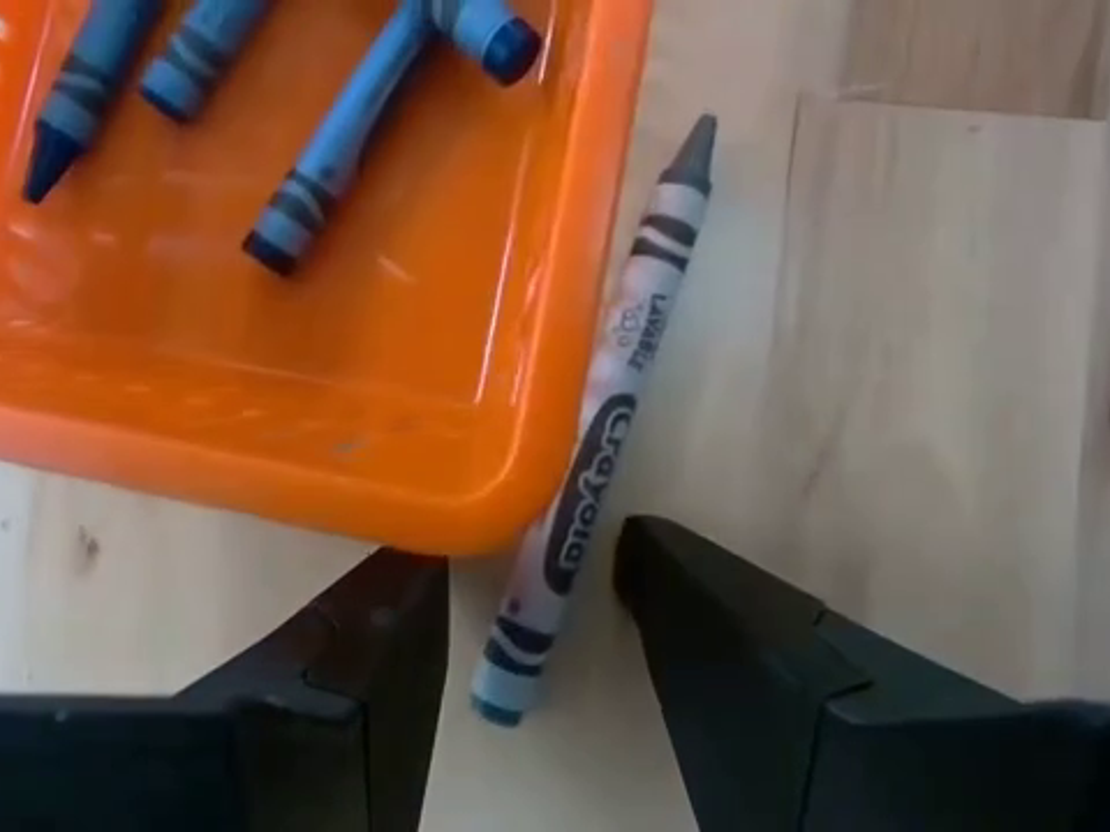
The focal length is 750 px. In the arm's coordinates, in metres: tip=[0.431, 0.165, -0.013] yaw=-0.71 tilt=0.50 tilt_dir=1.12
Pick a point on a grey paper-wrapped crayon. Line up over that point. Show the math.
Grey paper-wrapped crayon: at (556, 544)
Where the gripper would land: (554, 552)
Offset right in the picture ≈ 0.002 m
Offset up in the picture ≈ 0.001 m
Picture right, in the arm's axes = (cos(yaw), sin(yaw)) = (cos(-0.71), sin(-0.71)) = (0.758, -0.652)
Picture up, in the arm's axes = (-sin(yaw), cos(yaw)) = (0.652, 0.758)
Move = offset right × picture right + offset up × picture up = 0.002 × (0.758, -0.652) + 0.001 × (0.652, 0.758) = (0.002, -0.001) m
Goal = tip + move = (0.431, 0.165) + (0.002, -0.001) = (0.433, 0.164) m
Length of the move = √(0.002² + (-0.001)²) = 0.002 m
Lined up before moving (within 0.02 m)? 0.002 < 0.02, so yes
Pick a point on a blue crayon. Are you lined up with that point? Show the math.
Blue crayon: at (107, 65)
Where the gripper would land: (554, 552)
Offset right in the picture ≈ -0.065 m
Offset up in the picture ≈ 0.074 m
Picture right, in the arm's axes = (cos(yaw), sin(yaw)) = (cos(-0.71), sin(-0.71)) = (0.758, -0.652)
Picture up, in the arm's axes = (-sin(yaw), cos(yaw)) = (0.652, 0.758)
Move = offset right × picture right + offset up × picture up = -0.065 × (0.758, -0.652) + 0.074 × (0.652, 0.758) = (-0.001, 0.098) m
Goal = tip + move = (0.431, 0.165) + (-0.001, 0.098) = (0.430, 0.263) m
Length of the move = √((-0.001)² + 0.098²) = 0.098 m
Lined up (within 0.02 m)? 0.098 ≥ 0.02, so no
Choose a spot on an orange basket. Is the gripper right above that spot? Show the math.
Orange basket: at (61, 336)
Where the gripper would land: (554, 552)
Offset right in the picture ≈ -0.075 m
Offset up in the picture ≈ 0.034 m
Picture right, in the arm's axes = (cos(yaw), sin(yaw)) = (cos(-0.71), sin(-0.71)) = (0.758, -0.652)
Picture up, in the arm's axes = (-sin(yaw), cos(yaw)) = (0.652, 0.758)
Move = offset right × picture right + offset up × picture up = -0.075 × (0.758, -0.652) + 0.034 × (0.652, 0.758) = (-0.035, 0.075) m
Goal = tip + move = (0.431, 0.165) + (-0.035, 0.075) = (0.396, 0.240) m
Length of the move = √((-0.035)² + 0.075²) = 0.083 m
Lined up (within 0.02 m)? 0.083 ≥ 0.02, so no
